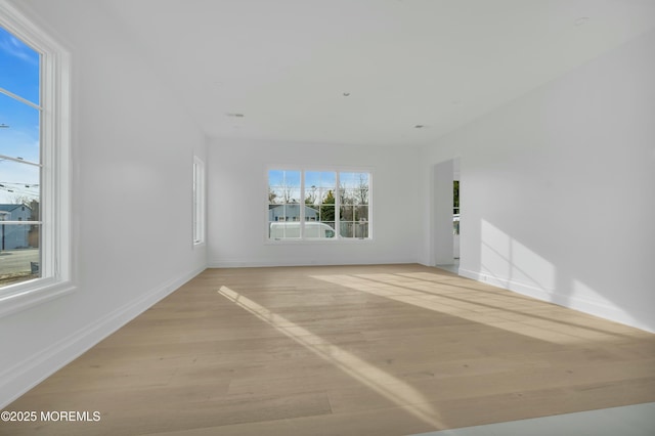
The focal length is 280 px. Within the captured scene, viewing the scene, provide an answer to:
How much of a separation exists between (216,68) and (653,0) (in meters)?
4.08

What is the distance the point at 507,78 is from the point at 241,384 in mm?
4292

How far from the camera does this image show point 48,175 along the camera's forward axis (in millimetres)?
1933

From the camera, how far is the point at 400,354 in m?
2.16

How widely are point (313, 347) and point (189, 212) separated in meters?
3.54

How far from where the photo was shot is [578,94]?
10.8 ft

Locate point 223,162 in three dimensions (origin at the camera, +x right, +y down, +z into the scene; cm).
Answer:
(-227, -122, 623)

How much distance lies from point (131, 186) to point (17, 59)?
4.32ft

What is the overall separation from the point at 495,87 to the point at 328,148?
12.0 ft

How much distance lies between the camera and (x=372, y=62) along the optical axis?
3.21m

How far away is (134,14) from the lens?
2.50 m

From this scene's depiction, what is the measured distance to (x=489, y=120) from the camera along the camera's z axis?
468 centimetres

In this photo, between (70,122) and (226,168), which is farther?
(226,168)

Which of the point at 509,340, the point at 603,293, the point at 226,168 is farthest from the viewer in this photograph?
the point at 226,168

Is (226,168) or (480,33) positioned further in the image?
(226,168)

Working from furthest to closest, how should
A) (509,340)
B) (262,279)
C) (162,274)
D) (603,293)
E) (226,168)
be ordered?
(226,168), (262,279), (162,274), (603,293), (509,340)

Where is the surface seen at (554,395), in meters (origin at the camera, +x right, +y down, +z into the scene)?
(1.33, 1.04, 1.67)

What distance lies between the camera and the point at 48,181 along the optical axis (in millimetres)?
1934

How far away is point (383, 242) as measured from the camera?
22.5ft

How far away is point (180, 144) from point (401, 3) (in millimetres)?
3597

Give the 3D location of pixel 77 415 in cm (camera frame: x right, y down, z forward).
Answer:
(-130, 102, 148)

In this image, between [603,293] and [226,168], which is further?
[226,168]

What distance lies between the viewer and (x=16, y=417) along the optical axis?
1449 mm
